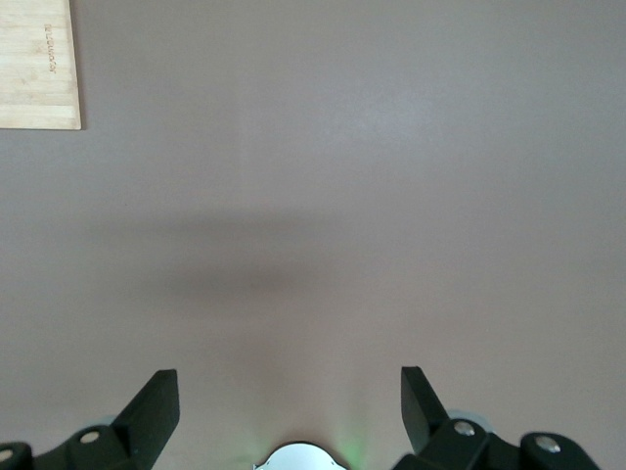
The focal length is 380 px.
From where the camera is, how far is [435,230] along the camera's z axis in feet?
2.094

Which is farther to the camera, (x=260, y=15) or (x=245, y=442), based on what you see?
(x=245, y=442)

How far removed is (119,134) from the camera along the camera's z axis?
0.618 metres

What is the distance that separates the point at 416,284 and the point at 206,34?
20.90 inches

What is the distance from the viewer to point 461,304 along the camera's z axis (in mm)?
664

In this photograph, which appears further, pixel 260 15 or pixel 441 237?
pixel 441 237

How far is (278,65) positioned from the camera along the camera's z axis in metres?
0.591

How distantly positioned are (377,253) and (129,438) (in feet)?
1.838

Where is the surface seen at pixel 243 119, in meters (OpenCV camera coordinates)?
(-0.117, -0.188, 0.610)

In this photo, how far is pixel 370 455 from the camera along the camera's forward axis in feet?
2.401

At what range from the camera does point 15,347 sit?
70.2 centimetres

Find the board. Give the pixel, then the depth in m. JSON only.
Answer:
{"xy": [39, 63], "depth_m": 0.590}

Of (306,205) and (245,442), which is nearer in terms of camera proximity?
(306,205)

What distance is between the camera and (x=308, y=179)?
62.7 cm

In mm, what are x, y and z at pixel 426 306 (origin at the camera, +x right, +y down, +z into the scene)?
(197, 124, 666)

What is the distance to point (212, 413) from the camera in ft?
2.365

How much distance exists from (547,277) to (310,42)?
1.825ft

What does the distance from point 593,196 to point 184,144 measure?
26.76 inches
